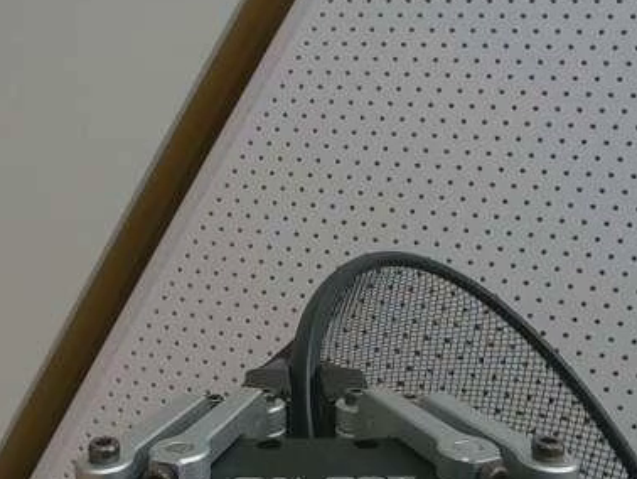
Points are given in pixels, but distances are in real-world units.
### Determine the distance from the point at (632, 407) to the point at (56, 14). Round it. Don't use digits.
sixty-seven centimetres

### Let me know the depth of the point at (56, 14). Round it. Don't use digits.
sixty-eight centimetres

### Give the depth of the point at (58, 252) relative to the camera. Round it. Don't use digits.
sixty-seven centimetres

### distance camera the point at (632, 407)
Round it. Don't use digits.
fifty-eight centimetres

### The point at (199, 368) is how far from the camera? Round it. Don't use digits.
sixty-five centimetres

### How far away from the viewer does the point at (393, 162) sit? Round it. Don't use digits.
sixty-four centimetres

### Estimate the distance that separates the point at (199, 368) and the point at (509, 250). Round it. Don't use digits.
thirty-one centimetres

### depth of the point at (509, 250)
Round it. Don't use digits.
sixty-one centimetres

